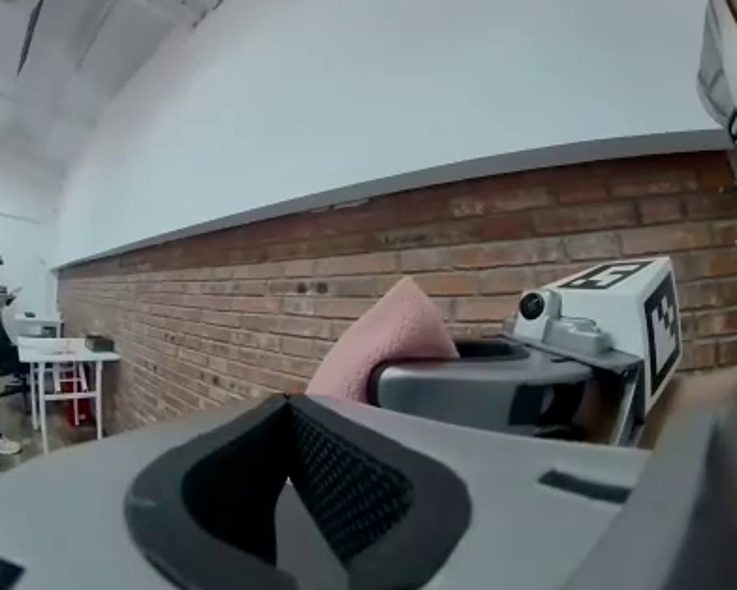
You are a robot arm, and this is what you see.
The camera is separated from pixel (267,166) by 731mm.
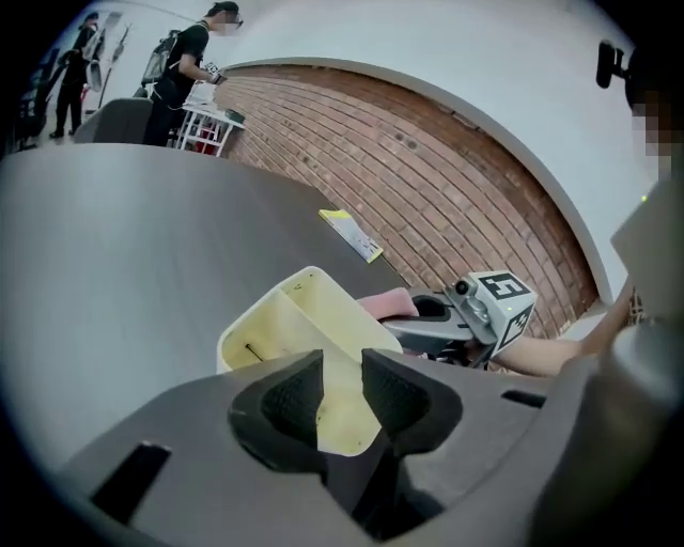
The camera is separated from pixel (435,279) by 618mm.
